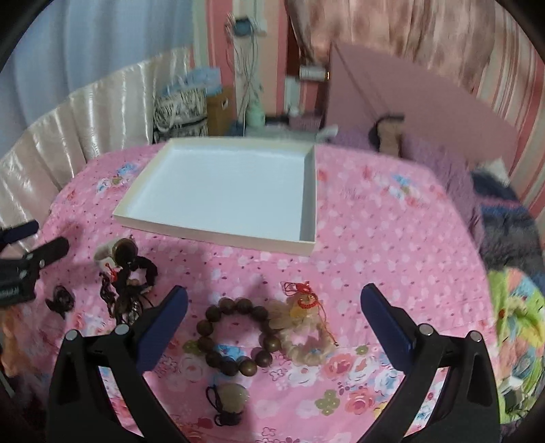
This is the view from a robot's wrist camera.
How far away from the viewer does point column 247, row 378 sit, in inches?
7.2 inches
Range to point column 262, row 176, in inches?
15.2 inches
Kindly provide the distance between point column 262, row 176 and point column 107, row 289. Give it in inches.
12.9 inches
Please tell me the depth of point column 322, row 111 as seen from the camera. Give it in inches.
42.1 inches
